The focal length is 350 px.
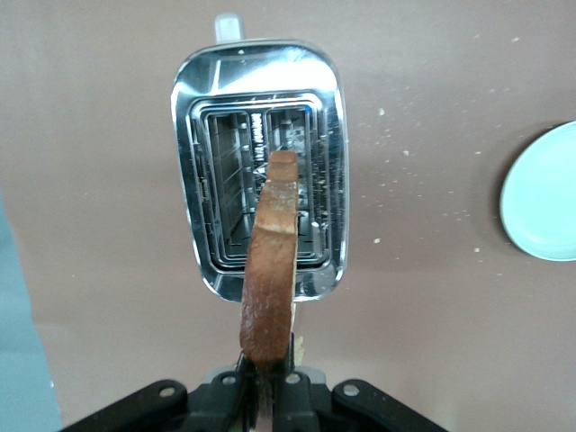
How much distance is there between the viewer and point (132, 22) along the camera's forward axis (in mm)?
444

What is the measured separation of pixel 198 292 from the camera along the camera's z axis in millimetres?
569

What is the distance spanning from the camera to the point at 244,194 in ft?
1.174

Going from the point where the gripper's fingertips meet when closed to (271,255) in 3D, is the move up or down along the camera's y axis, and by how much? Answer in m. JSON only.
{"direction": "up", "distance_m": 0.049}

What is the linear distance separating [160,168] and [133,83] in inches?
4.67

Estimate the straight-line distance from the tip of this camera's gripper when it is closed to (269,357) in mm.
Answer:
36

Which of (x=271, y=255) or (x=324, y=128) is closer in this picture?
(x=271, y=255)

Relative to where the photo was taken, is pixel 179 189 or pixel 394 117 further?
pixel 179 189

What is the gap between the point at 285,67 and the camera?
284 millimetres

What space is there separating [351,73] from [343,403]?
431mm

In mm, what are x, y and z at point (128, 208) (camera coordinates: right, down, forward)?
(-247, -18, 527)

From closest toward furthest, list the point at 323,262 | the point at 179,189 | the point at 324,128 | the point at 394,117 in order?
the point at 324,128 < the point at 323,262 < the point at 394,117 < the point at 179,189

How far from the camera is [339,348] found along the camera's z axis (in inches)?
23.38

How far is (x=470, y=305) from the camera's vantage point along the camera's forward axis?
21.85 inches

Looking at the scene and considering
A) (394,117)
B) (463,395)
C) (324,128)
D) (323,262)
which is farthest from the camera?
(463,395)

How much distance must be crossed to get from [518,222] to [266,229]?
1.597ft

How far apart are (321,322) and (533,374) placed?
378 millimetres

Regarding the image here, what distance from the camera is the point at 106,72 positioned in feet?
1.526

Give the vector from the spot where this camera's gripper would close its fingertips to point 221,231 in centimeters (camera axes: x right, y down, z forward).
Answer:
(-5.7, -5.1, 17.4)

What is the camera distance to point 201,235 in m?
0.334

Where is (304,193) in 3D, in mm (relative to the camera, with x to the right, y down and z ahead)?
(13, -25, 328)

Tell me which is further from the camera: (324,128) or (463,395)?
(463,395)

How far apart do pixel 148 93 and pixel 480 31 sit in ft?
1.426

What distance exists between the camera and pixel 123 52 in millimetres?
456

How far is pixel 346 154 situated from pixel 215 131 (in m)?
0.120

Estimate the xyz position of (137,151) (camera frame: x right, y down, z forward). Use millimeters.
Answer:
(-220, -98, 498)

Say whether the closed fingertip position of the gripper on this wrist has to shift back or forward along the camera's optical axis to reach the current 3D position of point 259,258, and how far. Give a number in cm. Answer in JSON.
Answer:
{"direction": "back", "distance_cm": 3.0}
